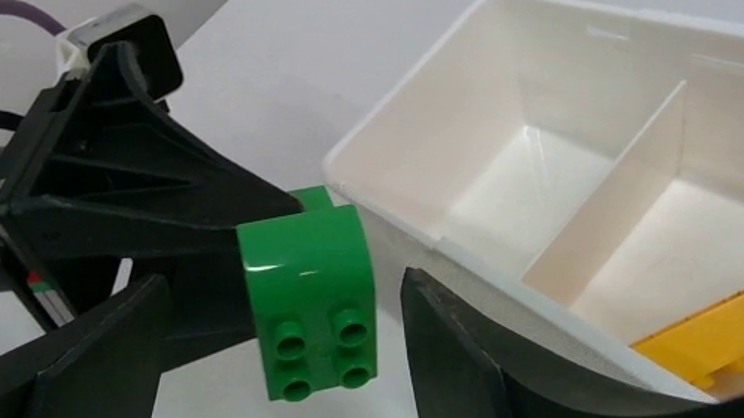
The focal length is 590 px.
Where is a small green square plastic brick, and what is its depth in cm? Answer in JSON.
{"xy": [307, 267], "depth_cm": 14.5}
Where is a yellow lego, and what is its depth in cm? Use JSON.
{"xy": [722, 338], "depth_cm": 21.6}
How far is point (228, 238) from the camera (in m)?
0.169
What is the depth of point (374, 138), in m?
0.297
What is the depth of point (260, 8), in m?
0.607
